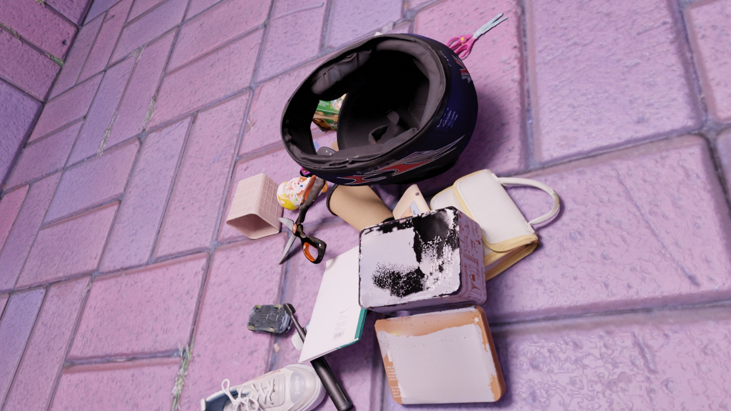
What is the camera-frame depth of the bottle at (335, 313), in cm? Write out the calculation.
Edges: (353, 274), (312, 360)
True size across the view ≈ 16.7 cm
Size in pixels = √((353 - 312)² + (360 - 274)²) = 95 px
Focal length ≈ 520 px
Distance from the camera = focal length × true size / size in pixels = 520 × 16.7 / 95 = 91.4 cm
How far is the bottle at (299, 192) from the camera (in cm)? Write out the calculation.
Edges: (285, 208), (327, 183)
True size across the view ≈ 10.1 cm
Size in pixels = √((327 - 285)² + (208 - 183)²) = 49 px
Distance from the camera = focal length × true size / size in pixels = 520 × 10.1 / 49 = 107.2 cm
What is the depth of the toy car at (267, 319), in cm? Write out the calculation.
Edges: (247, 322), (292, 322)
True size across the view ≈ 8.6 cm
Size in pixels = 292 - 247 = 45 px
Distance from the camera = focal length × true size / size in pixels = 520 × 8.6 / 45 = 99.4 cm
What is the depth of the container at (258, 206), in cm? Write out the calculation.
Edges: (255, 174), (255, 239)
True size across the view ≈ 14.1 cm
Size in pixels = 239 - 174 = 65 px
Distance from the camera = focal length × true size / size in pixels = 520 × 14.1 / 65 = 112.8 cm
